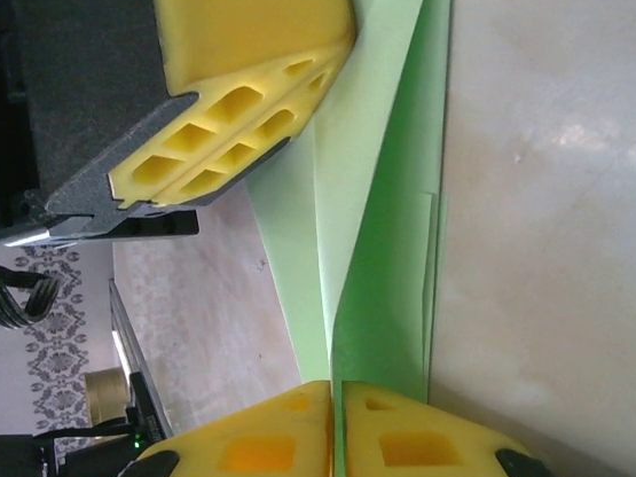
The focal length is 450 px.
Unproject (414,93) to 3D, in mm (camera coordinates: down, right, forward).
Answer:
(-27, 18, 82)

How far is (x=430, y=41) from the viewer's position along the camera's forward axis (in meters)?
0.078

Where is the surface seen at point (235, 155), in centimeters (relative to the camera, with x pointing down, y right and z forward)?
(-2.1, -2.1, 11.4)

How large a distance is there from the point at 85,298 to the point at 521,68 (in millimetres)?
658

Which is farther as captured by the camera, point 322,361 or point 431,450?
point 322,361

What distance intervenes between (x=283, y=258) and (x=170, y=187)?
0.137 feet

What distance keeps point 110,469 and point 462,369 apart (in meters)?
0.354

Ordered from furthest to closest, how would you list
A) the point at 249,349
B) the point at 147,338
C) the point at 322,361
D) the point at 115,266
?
the point at 115,266
the point at 147,338
the point at 249,349
the point at 322,361

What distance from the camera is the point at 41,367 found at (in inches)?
24.19

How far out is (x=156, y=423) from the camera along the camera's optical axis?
1.248 feet

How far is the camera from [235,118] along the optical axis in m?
0.093

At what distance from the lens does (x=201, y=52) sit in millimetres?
77

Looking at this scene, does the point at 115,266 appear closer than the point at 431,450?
No

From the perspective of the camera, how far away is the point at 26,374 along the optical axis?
60.7 cm

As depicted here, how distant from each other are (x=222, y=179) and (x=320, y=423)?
0.229 feet

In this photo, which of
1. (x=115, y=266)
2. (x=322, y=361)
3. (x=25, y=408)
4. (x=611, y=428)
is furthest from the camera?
(x=25, y=408)

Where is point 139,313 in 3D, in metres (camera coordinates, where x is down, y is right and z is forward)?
(0.068, -0.162, 0.415)

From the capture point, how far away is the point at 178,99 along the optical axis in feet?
0.255

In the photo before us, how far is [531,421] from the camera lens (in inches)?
2.68

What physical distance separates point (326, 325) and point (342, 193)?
0.035 meters

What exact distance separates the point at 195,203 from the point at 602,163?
99mm

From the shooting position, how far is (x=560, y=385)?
0.063m

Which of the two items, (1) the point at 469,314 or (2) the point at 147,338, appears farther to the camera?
(2) the point at 147,338
